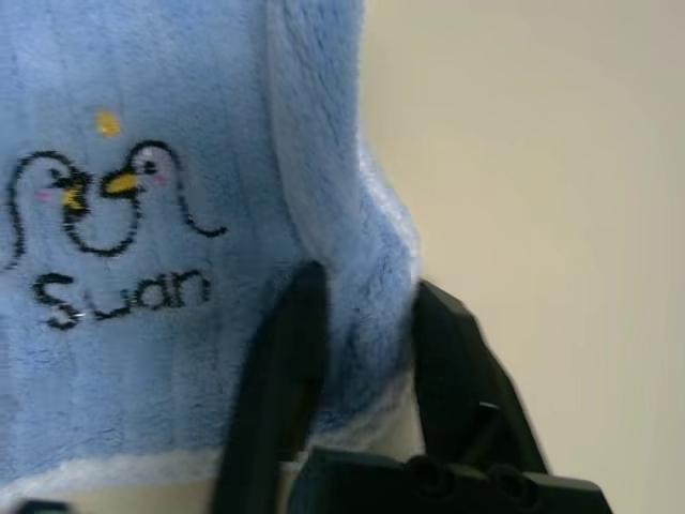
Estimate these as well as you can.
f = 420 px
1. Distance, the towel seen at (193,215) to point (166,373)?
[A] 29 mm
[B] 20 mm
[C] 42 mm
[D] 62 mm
[C] 42 mm
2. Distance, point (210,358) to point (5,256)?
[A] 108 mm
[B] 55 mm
[B] 55 mm
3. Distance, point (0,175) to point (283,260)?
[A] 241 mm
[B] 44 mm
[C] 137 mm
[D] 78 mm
[D] 78 mm
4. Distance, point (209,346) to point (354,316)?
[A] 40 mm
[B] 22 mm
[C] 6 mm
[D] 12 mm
[A] 40 mm
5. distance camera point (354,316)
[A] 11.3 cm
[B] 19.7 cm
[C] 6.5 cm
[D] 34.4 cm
[A] 11.3 cm
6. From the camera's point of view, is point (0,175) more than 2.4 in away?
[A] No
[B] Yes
[B] Yes
